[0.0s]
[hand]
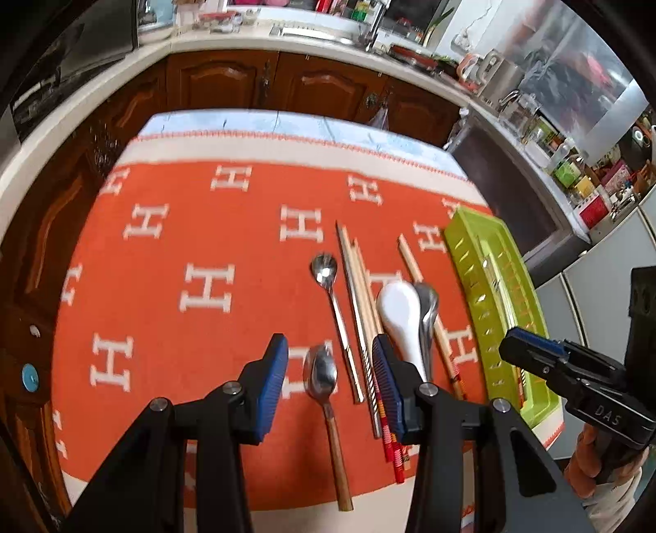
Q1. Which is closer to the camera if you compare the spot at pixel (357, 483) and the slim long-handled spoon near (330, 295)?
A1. Going with the spot at pixel (357, 483).

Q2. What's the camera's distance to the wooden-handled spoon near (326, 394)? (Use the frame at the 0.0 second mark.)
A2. Roughly 0.187 meters.

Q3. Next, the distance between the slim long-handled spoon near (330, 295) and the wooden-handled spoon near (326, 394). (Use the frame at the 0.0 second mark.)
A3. It's about 0.090 meters.

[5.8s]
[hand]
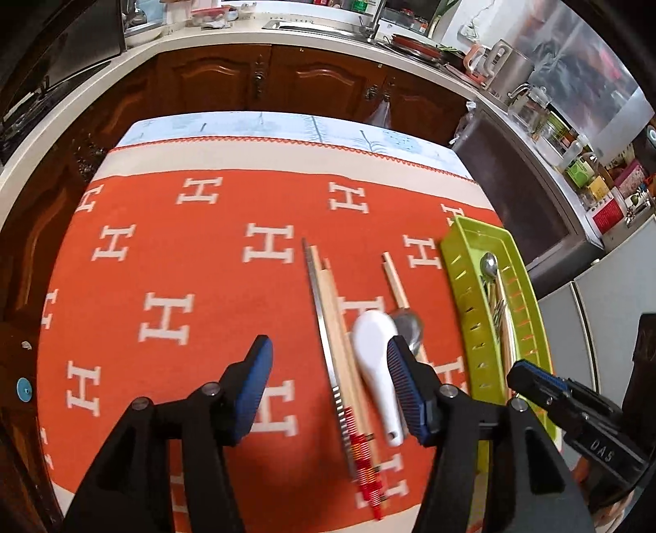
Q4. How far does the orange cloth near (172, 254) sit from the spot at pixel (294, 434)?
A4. ~0.192 meters

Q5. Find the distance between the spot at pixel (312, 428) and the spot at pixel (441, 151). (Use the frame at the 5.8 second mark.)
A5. Around 0.545 meters.

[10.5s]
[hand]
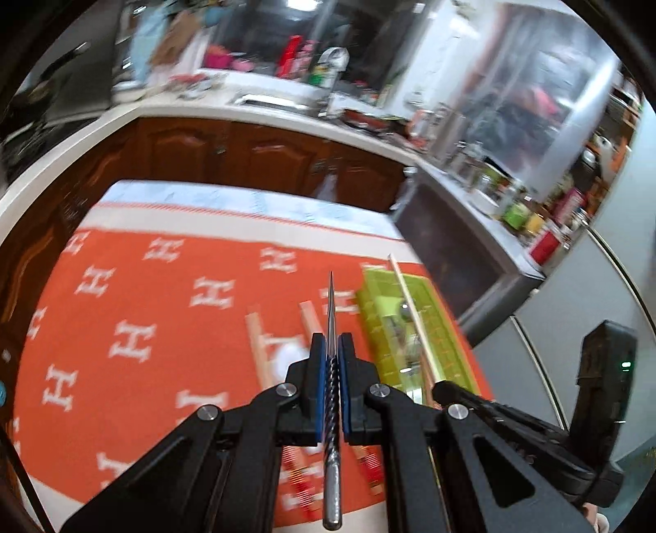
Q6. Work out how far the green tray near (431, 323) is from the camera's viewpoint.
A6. The green tray near (431, 323) sits about 0.368 meters away.

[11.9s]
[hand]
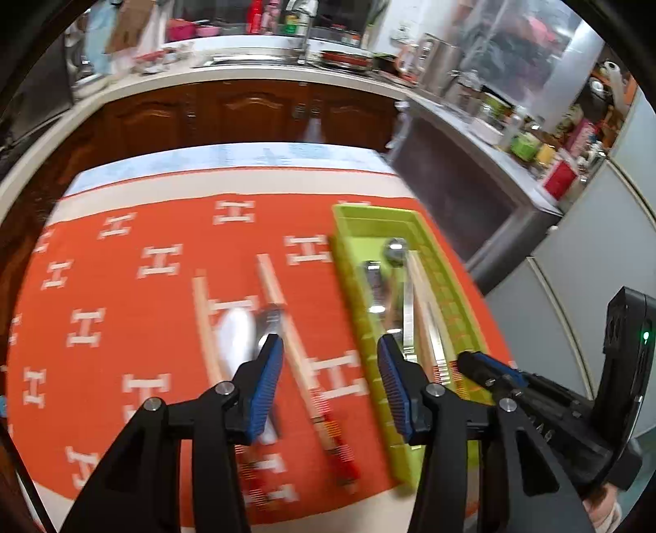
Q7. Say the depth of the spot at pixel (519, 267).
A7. 0.505 meters or so.

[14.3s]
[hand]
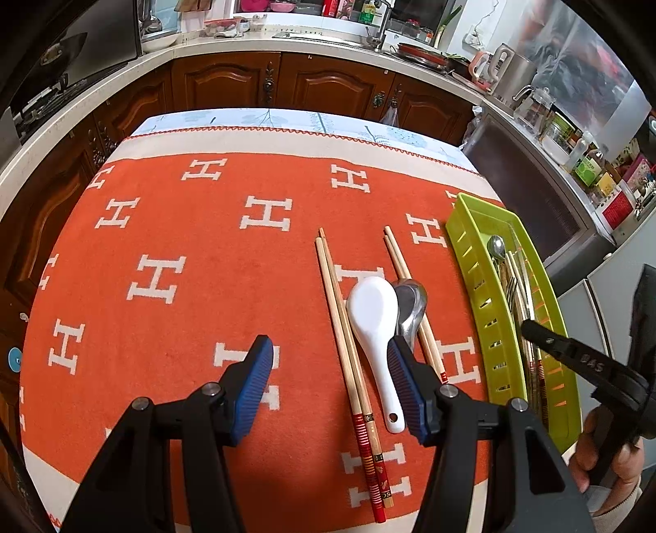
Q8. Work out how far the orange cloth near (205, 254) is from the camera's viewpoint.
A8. 0.197 meters, roughly.

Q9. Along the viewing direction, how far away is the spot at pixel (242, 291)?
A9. Depth: 0.188 meters.

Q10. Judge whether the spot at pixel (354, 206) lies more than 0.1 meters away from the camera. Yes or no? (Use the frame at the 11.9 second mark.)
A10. yes

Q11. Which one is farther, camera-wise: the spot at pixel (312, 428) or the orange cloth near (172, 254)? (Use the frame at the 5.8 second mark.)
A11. The orange cloth near (172, 254), I'd say.

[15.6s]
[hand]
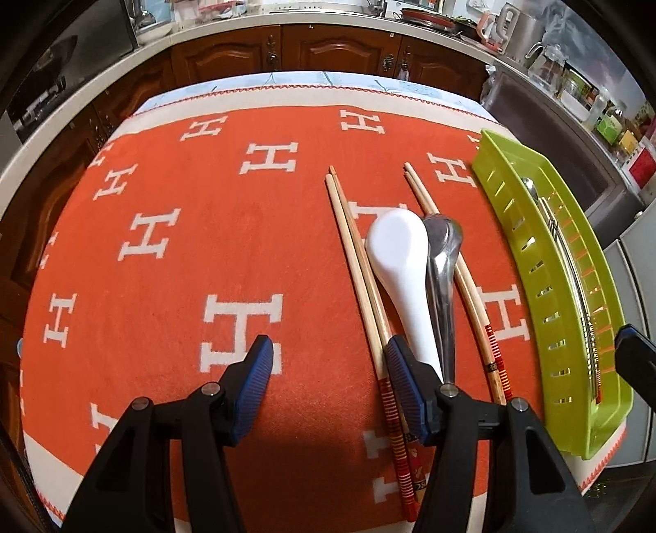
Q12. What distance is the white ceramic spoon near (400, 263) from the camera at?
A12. It's 0.130 meters away.

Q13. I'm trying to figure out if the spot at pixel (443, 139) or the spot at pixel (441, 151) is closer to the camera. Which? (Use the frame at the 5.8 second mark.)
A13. The spot at pixel (441, 151) is closest.

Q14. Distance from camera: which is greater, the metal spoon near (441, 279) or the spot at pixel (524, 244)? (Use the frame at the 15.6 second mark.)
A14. The spot at pixel (524, 244), I'd say.

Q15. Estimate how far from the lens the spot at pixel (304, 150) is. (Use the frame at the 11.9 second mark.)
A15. Roughly 0.453 meters from the viewpoint.

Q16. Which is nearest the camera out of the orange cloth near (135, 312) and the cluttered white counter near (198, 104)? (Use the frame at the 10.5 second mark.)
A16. The orange cloth.

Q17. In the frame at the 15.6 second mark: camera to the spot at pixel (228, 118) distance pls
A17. Close to 0.230 meters.

